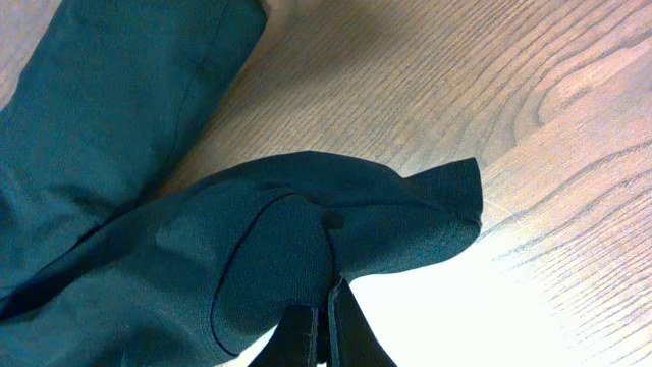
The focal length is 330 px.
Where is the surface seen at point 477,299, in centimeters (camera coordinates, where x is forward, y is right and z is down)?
(28.6, 13.4, 10.2)

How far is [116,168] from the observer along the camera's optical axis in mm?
247

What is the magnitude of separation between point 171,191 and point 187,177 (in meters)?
0.019

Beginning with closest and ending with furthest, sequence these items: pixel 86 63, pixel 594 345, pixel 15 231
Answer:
pixel 86 63 < pixel 15 231 < pixel 594 345

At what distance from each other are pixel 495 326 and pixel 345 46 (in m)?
0.271

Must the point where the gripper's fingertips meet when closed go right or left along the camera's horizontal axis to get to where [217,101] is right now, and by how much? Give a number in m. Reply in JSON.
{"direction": "left", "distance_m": 0.083}

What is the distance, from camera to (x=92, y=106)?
23.7 cm

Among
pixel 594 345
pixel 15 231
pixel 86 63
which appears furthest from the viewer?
pixel 594 345

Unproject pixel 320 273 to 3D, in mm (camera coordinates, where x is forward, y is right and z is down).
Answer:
(98, -1, 27)

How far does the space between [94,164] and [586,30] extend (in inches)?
14.74

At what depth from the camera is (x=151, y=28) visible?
22.8cm

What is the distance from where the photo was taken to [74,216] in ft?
0.810

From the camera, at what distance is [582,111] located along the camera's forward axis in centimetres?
24.9

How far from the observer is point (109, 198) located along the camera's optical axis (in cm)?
25.2

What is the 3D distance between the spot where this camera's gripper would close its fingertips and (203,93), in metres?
0.206

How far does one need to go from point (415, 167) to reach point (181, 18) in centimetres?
20.4

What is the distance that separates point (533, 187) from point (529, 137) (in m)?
0.041

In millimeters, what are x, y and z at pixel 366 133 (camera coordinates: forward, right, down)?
(263, 34, -39)

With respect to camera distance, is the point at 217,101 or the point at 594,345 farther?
the point at 594,345

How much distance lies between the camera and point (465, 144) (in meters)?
0.260

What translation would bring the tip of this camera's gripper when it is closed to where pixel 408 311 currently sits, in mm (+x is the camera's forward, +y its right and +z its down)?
(198, 76, 80)

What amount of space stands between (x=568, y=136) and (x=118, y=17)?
34.1 centimetres

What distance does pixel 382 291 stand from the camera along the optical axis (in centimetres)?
29.0

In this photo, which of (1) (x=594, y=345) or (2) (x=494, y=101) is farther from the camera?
(1) (x=594, y=345)

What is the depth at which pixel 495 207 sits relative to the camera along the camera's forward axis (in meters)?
0.268

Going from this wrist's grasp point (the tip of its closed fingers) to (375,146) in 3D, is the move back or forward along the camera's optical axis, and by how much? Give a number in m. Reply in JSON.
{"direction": "forward", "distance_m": 0.170}
